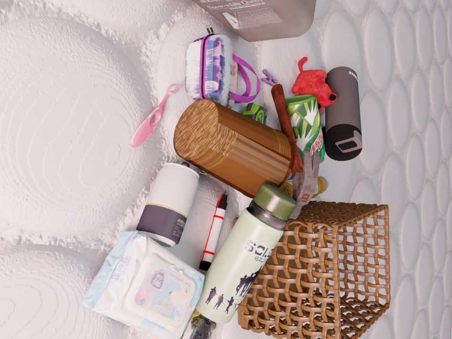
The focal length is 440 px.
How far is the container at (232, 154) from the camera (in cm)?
73.0
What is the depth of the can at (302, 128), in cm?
95.5
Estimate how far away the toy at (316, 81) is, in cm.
101.8
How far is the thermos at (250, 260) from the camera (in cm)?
72.1
